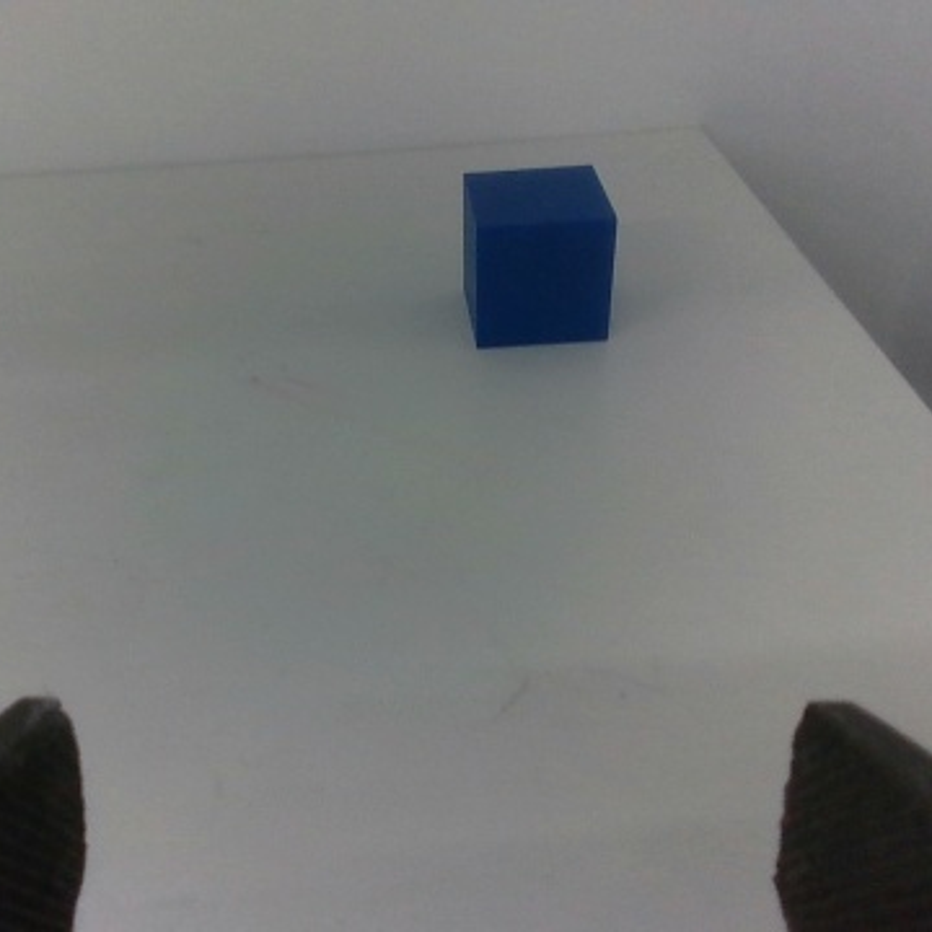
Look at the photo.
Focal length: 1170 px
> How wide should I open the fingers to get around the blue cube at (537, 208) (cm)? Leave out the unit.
5.4
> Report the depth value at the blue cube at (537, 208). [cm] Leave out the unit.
43.0
